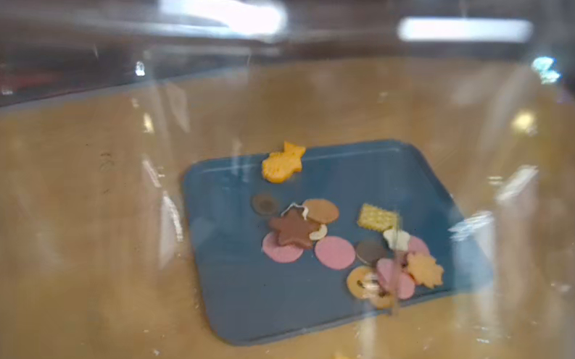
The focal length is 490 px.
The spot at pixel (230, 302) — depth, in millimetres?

414 millimetres or so.

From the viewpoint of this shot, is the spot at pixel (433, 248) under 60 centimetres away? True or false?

True

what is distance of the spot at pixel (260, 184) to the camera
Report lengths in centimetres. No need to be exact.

47 centimetres or so.

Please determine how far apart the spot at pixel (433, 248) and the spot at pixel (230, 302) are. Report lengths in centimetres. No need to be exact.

approx 19 centimetres

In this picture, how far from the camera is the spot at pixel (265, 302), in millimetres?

The camera is 420 millimetres from the spot at pixel (265, 302).

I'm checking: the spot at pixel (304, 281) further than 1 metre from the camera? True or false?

False

